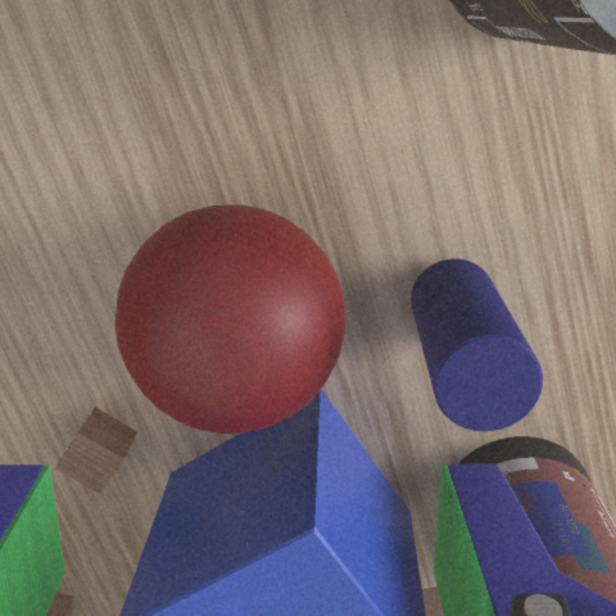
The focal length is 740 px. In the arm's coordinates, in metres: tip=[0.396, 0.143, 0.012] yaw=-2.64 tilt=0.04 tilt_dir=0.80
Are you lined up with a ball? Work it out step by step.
Ball: at (230, 318)
Spot straight below the gripper: (278, 345)
Gap right in the image: about -0.013 m
Gap up in the image: about 0.008 m
Image right, in the arm's axes = (cos(yaw), sin(yaw)) = (cos(-2.64), sin(-2.64)) = (-0.877, -0.481)
Image up, in the arm's axes = (-sin(yaw), cos(yaw)) = (0.481, -0.877)
Move = gap right * image right + gap up * image up = -0.013 * (-0.877, -0.481) + 0.008 * (0.481, -0.877) = (0.015, -0.001) m
Goal = tip + move = (0.396, 0.143) + (0.015, -0.001) = (0.411, 0.142) m
Distance to move = sqrt(0.015^2 + (-0.001)^2) = 0.015 m
Lined up (within 0.02 m)? 0.015 < 0.02, so yes
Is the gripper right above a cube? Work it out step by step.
Cube: at (96, 451)
Spot straight below the gripper: (278, 345)
Gap right in the image: about -0.071 m
Gap up in the image: about -0.066 m
Image right, in the arm's axes = (cos(yaw), sin(yaw)) = (cos(-2.64), sin(-2.64)) = (-0.877, -0.481)
Image up, in the arm's axes = (-sin(yaw), cos(yaw)) = (0.481, -0.877)
Move = gap right * image right + gap up * image up = -0.071 * (-0.877, -0.481) + (-0.066) * (0.481, -0.877) = (0.031, 0.092) m
Goal = tip + move = (0.396, 0.143) + (0.031, 0.092) = (0.427, 0.235) m
Distance to move = sqrt(0.031^2 + 0.092^2) = 0.097 m
Lined up (within 0.02 m)? 0.097 >= 0.02, so no
